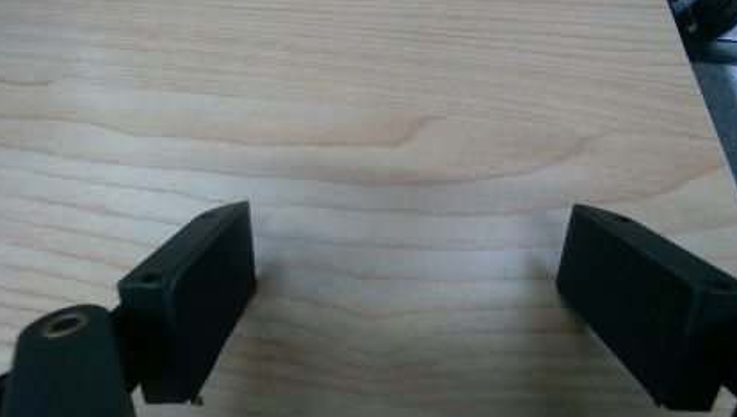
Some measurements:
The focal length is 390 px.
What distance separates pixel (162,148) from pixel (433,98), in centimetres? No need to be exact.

approximately 9 cm

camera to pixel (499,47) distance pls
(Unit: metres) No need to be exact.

approximately 0.14 m

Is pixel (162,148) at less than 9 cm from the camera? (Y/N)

N

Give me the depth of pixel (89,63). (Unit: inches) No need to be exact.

approximately 6 in

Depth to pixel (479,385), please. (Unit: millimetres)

approximately 99 mm

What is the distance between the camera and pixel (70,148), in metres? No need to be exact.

approximately 0.13 m

